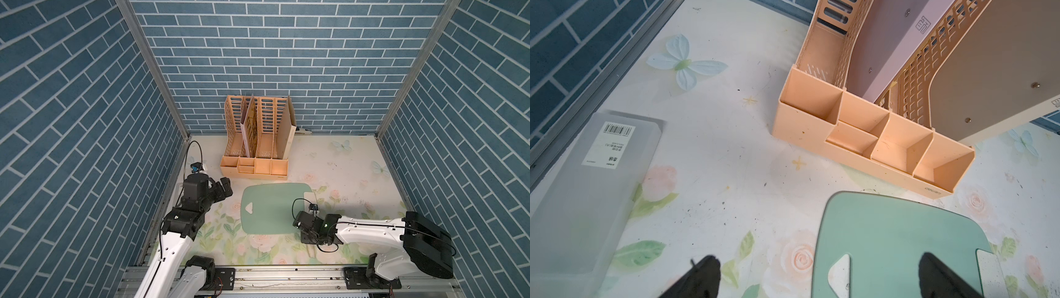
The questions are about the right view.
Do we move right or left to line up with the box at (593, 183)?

The box at (593, 183)? left.

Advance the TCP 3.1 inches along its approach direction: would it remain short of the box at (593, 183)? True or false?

True.

